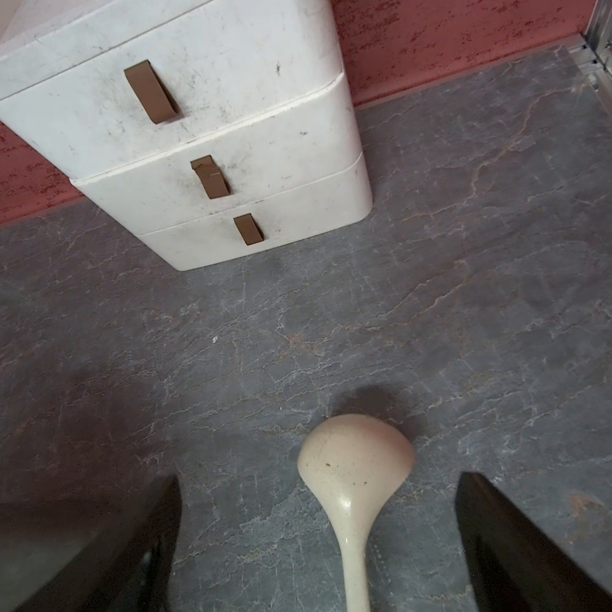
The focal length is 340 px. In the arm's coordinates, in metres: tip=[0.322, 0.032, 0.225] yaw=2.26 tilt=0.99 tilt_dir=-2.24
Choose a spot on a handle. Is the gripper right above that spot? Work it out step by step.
Handle: pixel (147, 85)
Spot straight below the gripper: (388, 498)
Error right in the image: about -0.127 m
Error up in the image: about 0.236 m
Image right, in the arm's axes = (cos(yaw), sin(yaw)) = (cos(2.26), sin(2.26)) = (-0.636, 0.772)
Image up, in the arm's axes = (-sin(yaw), cos(yaw)) = (-0.772, -0.636)
Move = error right * image right + error up * image up = -0.127 * (-0.636, 0.772) + 0.236 * (-0.772, -0.636) = (-0.101, -0.248) m
Target = tip + move = (0.322, 0.032) + (-0.101, -0.248) = (0.221, -0.216) m
Length of the move = sqrt((-0.101)^2 + (-0.248)^2) = 0.268 m
Lined up (within 0.02 m)? 0.268 >= 0.02, so no
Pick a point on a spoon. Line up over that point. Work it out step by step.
Spoon: pixel (355, 455)
Spot straight below the gripper: (388, 498)
Error right in the image: about -0.020 m
Error up in the image: about 0.024 m
Image right, in the arm's axes = (cos(yaw), sin(yaw)) = (cos(2.26), sin(2.26)) = (-0.636, 0.772)
Image up, in the arm's axes = (-sin(yaw), cos(yaw)) = (-0.772, -0.636)
Move = error right * image right + error up * image up = -0.020 * (-0.636, 0.772) + 0.024 * (-0.772, -0.636) = (-0.006, -0.031) m
Target = tip + move = (0.322, 0.032) + (-0.006, -0.031) = (0.316, 0.001) m
Length of the move = sqrt((-0.006)^2 + (-0.031)^2) = 0.032 m
Lined up before moving (within 0.02 m)? 0.032 >= 0.02, so no
